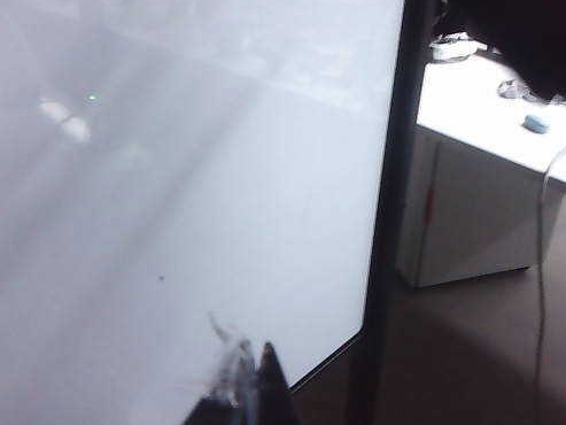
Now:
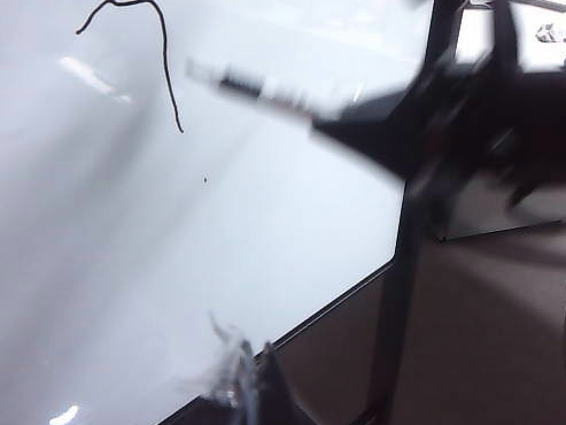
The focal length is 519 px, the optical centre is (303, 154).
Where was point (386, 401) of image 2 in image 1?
out of view
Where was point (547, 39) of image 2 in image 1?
[508, 95]
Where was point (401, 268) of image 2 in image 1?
[369, 339]
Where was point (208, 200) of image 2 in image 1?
[167, 298]
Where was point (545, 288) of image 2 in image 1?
[515, 337]
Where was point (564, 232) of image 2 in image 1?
[531, 278]
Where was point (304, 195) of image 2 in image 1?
[269, 281]
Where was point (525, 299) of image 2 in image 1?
[495, 348]
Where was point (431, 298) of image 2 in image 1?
[402, 349]
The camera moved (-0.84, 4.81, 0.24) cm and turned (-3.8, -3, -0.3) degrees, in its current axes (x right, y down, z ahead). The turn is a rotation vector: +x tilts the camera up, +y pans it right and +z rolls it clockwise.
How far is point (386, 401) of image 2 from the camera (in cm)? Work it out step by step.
Same point in image 1: out of view, so can't triangulate
Depth ≈ 89.0 cm
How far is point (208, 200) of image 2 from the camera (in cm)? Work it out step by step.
Same point in image 1: (167, 298)
Lens distortion: small
Without the rotation = (167, 298) rotated by (3.8, 3, 0.3) degrees = (197, 259)
Parallax in y = 259 - 200 = 59 px
Pixels from centre = 259 - 154 = 105 px
Depth = (focal length × move down - pixels from centre × move ahead) / parallax = (519 × 4.81 - 105 × 0.24) / 59 = (2496.39 - 25.2) / 59 = 2471.19 / 59 = 41.9 cm
